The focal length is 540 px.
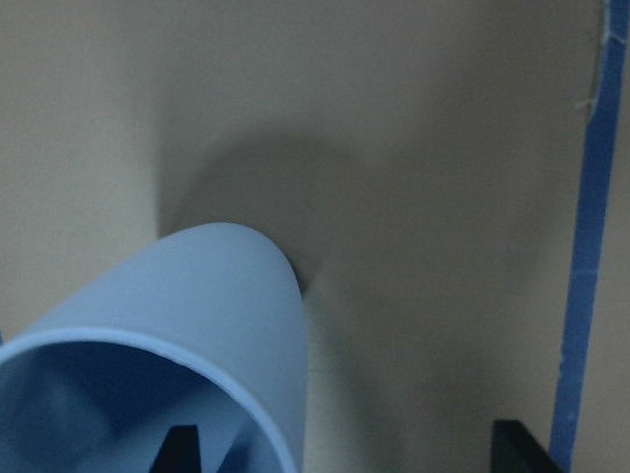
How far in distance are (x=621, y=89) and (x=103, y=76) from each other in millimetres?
175

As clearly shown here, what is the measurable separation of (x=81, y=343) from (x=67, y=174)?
7.6 cm

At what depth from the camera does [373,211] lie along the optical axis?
199 mm

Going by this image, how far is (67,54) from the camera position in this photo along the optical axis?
188 millimetres

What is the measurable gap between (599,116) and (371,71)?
0.077 meters

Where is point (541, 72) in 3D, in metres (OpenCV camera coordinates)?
(0.074, -0.053, 0.179)

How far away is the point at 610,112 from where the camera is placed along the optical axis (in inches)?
7.15

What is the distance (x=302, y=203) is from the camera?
0.200 meters

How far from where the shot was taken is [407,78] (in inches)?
7.19

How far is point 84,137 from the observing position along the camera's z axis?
0.198m

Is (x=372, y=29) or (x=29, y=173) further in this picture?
(x=29, y=173)

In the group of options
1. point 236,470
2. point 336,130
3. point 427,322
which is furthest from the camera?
point 427,322

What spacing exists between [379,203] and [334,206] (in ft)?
0.054

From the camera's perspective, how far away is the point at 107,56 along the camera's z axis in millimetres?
187

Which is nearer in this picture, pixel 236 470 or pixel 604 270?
pixel 236 470

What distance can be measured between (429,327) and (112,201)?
132mm

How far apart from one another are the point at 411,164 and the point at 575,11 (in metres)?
0.068

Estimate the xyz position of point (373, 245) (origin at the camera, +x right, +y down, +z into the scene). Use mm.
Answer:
(22, 4, 203)

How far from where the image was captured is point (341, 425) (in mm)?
232

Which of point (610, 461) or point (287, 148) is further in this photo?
point (610, 461)

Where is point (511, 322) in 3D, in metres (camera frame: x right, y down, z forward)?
(0.076, 0.033, 0.210)

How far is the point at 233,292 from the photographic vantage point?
14.3 centimetres

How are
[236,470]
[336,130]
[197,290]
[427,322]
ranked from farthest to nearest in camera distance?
[427,322]
[336,130]
[236,470]
[197,290]
